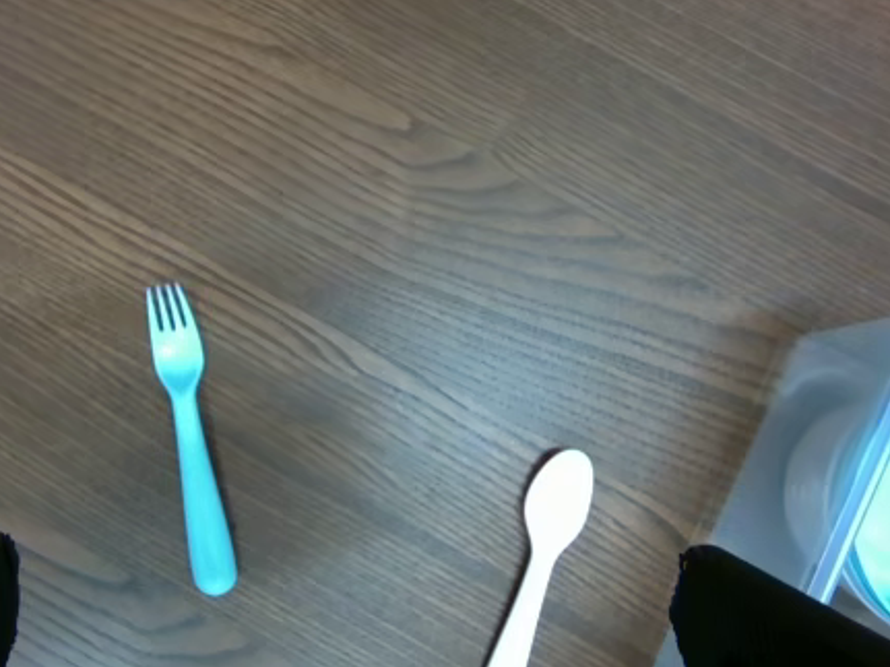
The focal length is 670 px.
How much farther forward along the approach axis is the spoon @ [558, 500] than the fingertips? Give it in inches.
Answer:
Approximately 7.9 inches.
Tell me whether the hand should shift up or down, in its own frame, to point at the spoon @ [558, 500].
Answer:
Down.
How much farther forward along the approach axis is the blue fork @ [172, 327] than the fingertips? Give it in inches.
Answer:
Approximately 9.4 inches.
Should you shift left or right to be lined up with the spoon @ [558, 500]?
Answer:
Right.
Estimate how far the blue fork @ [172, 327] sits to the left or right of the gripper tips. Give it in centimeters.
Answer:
Left by 9.2 centimeters.
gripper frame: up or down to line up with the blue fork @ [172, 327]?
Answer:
Down.
